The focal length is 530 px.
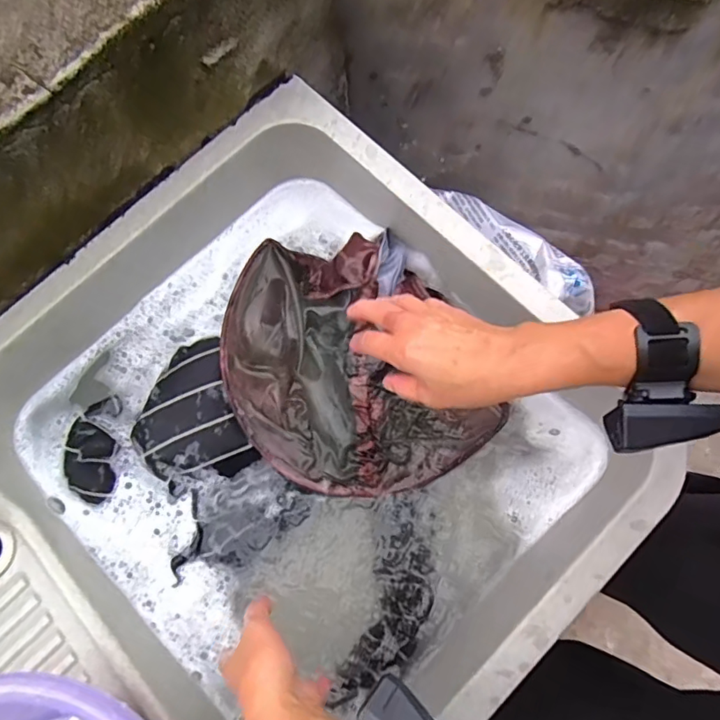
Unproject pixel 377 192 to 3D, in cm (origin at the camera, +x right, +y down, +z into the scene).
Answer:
(1.9, -17.8, 56.0)

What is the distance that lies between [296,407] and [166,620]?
24.9cm

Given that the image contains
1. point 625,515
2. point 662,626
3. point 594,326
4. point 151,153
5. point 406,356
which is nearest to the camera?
point 594,326

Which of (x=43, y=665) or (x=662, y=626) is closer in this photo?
(x=43, y=665)

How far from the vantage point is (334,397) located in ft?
1.90

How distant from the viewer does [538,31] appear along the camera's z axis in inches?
21.95

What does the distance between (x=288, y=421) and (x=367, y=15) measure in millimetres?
448

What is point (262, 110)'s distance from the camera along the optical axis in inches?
22.40

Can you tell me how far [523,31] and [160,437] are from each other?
1.874ft

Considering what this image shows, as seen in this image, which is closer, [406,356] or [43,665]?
[406,356]

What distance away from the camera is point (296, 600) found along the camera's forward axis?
0.54 m

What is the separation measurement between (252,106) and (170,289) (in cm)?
22.4

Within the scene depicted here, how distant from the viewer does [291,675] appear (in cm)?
36.4

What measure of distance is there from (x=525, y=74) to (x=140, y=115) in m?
0.43

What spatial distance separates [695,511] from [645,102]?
1.605 ft

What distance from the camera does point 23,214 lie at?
467 millimetres

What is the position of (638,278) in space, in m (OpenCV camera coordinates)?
(0.535, -0.156, 1.016)

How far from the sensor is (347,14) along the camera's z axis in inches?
22.55

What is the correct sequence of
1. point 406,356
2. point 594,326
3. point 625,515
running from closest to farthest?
1. point 594,326
2. point 406,356
3. point 625,515

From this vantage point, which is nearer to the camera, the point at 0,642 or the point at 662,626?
the point at 0,642

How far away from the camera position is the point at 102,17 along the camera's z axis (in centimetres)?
41.4

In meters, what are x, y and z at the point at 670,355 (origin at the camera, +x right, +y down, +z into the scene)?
(0.197, -0.003, 0.335)

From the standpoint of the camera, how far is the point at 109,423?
1.913 ft
